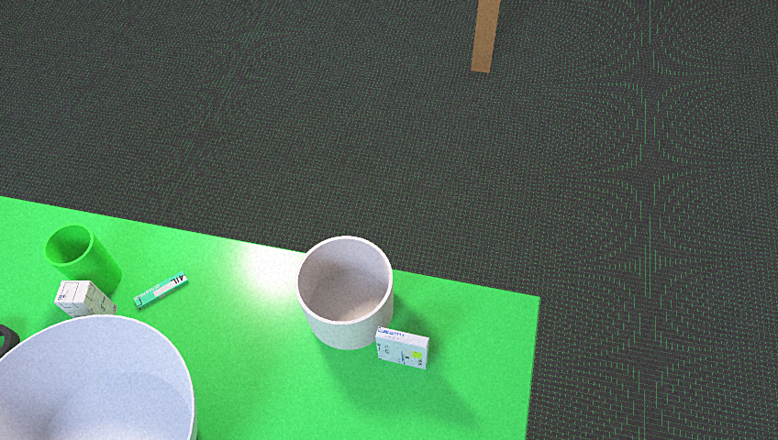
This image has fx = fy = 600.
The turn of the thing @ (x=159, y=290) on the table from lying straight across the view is 34 deg.
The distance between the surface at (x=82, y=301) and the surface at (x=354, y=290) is 305 mm.
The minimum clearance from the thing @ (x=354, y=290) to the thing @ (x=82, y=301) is 233 mm.
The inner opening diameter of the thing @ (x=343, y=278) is 101 mm.
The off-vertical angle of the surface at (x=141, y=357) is 19 deg.
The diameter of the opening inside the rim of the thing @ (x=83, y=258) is 51 mm.
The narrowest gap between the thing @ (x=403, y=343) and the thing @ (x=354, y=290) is 11 mm.
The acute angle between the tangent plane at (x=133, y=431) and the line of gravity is 90 deg.
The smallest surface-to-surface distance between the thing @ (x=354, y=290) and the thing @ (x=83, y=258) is 238 mm.
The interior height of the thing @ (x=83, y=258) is 83 mm.
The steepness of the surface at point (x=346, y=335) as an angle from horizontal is 89 deg.
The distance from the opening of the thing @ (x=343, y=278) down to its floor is 74 mm.
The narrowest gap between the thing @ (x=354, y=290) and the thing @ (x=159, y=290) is 155 mm.
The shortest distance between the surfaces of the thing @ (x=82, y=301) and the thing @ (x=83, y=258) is 11 mm.
